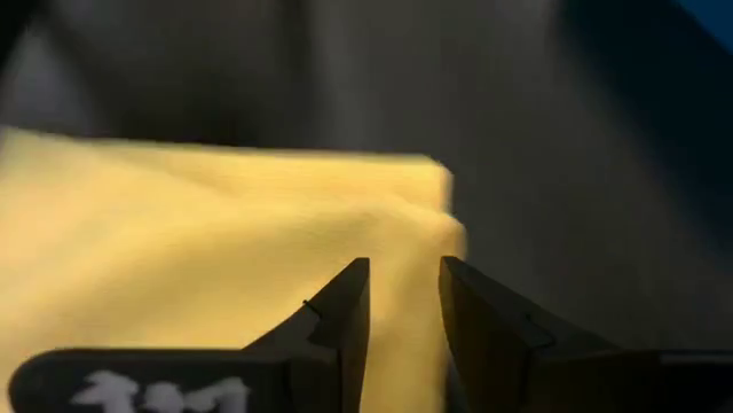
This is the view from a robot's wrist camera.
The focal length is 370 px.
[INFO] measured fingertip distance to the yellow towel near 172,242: 9 cm
